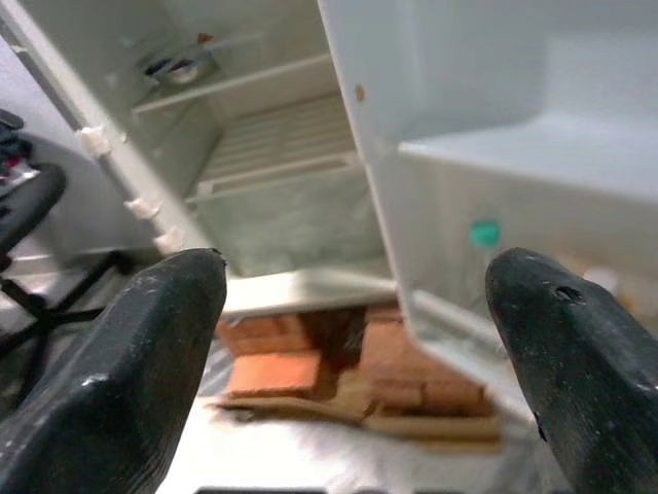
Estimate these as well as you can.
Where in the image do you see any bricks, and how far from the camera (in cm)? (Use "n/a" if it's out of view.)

x=307, y=359, 88.5 cm

